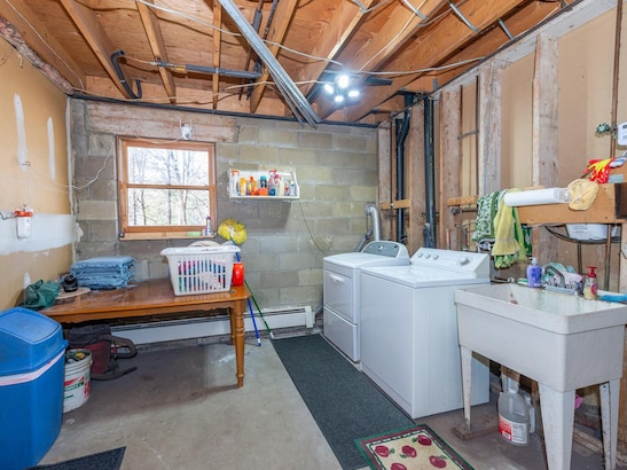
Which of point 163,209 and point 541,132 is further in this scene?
point 163,209

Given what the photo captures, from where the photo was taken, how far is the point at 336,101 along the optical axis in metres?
2.66

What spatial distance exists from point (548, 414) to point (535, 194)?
3.70ft

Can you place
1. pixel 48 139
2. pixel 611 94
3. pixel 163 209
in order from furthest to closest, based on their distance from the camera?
pixel 163 209, pixel 48 139, pixel 611 94

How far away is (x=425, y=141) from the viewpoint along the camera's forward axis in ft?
9.72

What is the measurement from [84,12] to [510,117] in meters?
2.95

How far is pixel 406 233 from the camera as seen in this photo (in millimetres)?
3411

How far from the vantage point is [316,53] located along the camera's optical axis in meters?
2.33

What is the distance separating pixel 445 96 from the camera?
2.80m

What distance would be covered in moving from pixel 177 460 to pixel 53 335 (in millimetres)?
976

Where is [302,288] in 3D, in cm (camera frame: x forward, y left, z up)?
(352, 14, -61)

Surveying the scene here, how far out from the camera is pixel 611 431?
155 cm

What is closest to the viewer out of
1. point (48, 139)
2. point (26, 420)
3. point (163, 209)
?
point (26, 420)

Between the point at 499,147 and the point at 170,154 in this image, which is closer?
the point at 499,147

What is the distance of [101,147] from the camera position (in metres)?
2.79

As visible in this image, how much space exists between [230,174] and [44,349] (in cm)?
200

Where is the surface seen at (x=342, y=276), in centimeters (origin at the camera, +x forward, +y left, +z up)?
(284, -25, -38)

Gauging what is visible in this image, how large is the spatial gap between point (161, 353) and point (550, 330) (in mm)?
3040

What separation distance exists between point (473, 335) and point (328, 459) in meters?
1.04

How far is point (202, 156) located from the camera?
10.4ft

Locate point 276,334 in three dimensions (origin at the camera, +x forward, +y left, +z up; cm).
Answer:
(339, 42, -110)

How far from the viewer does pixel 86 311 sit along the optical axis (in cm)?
186

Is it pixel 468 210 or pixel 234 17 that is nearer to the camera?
pixel 234 17
